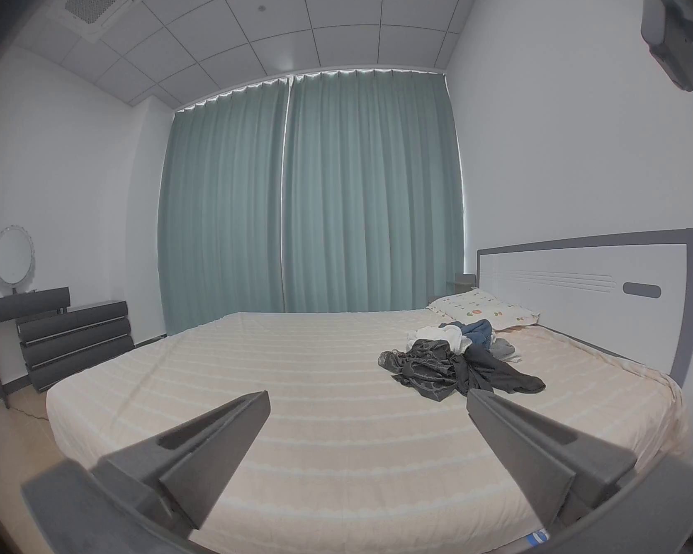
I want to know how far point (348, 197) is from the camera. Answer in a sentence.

Point (348, 197) sits about 1.91 meters away.

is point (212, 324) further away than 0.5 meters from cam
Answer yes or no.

Yes

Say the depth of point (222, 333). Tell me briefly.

Maybe 1.11 meters.

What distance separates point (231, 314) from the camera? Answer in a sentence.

It's about 1.62 meters away.

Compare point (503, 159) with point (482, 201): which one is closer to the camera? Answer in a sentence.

That would be point (503, 159).

